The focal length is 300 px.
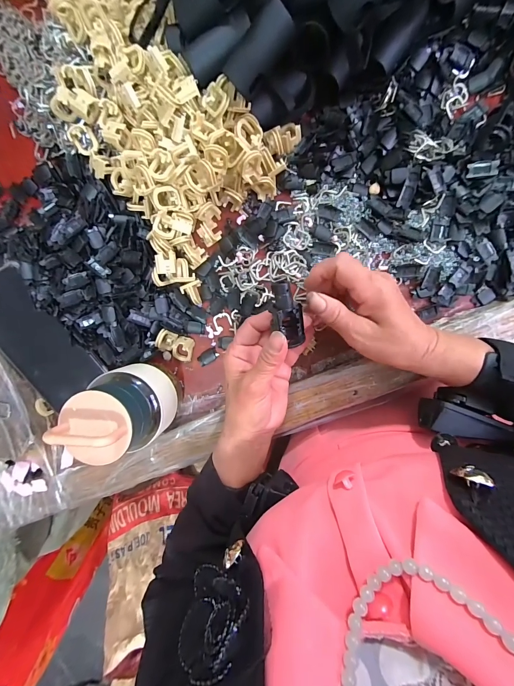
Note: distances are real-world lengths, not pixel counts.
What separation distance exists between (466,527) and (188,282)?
288 millimetres

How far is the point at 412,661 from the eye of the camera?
14.3cm

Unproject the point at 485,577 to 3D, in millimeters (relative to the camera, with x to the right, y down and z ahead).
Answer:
(107, 110, 138)

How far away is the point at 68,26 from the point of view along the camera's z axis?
0.949 feet

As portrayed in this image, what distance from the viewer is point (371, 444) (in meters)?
0.294

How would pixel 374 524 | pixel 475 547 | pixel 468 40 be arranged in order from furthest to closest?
pixel 468 40 → pixel 374 524 → pixel 475 547

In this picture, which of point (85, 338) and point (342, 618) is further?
point (85, 338)

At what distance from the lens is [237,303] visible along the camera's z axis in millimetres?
318

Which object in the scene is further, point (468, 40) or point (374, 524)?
point (468, 40)

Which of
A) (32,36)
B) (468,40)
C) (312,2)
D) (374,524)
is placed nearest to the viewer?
(374,524)

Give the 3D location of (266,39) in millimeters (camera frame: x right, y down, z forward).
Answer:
(8, -242, 236)

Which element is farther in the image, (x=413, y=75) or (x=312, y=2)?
(x=413, y=75)

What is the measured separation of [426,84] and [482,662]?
0.410 m

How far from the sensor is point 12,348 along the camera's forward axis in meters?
0.313

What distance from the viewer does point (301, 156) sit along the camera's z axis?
29.3 centimetres

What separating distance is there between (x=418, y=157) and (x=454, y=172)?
0.126 ft

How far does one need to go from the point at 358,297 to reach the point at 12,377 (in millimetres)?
367

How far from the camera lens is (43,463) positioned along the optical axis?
33.9 cm

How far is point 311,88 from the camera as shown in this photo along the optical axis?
10.63 inches

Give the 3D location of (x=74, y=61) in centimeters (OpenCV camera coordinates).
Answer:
(-18.0, -27.8, 29.2)

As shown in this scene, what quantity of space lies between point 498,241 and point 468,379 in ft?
0.481

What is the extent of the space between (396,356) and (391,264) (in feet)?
0.379

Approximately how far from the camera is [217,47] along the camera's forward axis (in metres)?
0.250
